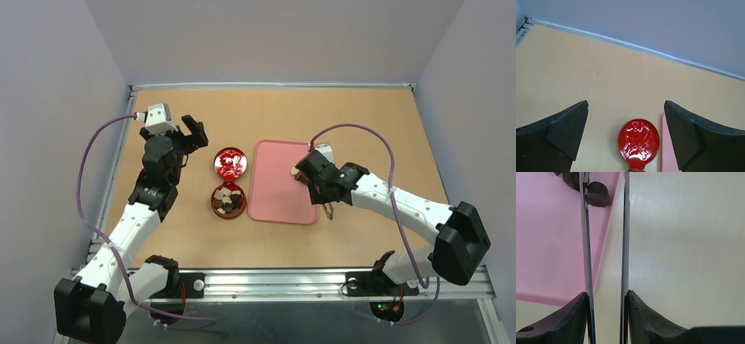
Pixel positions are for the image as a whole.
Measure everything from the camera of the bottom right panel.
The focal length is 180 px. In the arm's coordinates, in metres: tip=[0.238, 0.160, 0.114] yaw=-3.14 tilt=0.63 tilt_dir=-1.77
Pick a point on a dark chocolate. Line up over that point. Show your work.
Dark chocolate: at (596, 193)
Going straight down, the gripper lands at: (600, 271)
Error right in the picture ≈ -0.003 m
Error up in the picture ≈ 0.088 m
Picture right, in the arm's axes = (cos(yaw), sin(yaw)) = (cos(-3.14), sin(-3.14)) = (-1.000, -0.002)
Picture up, in the arm's axes = (-sin(yaw), cos(yaw)) = (0.002, -1.000)
Move = error right × picture right + error up × picture up = -0.003 × (-1.000, -0.002) + 0.088 × (0.002, -1.000) = (0.003, -0.088) m
Goal = tip + move = (0.238, 0.160) + (0.003, -0.088) = (0.241, 0.072) m
Distance to move = √(0.003² + (-0.088)²) = 0.088 m
Lined up before moving (within 0.02 m)? 0.088 ≥ 0.02, so no
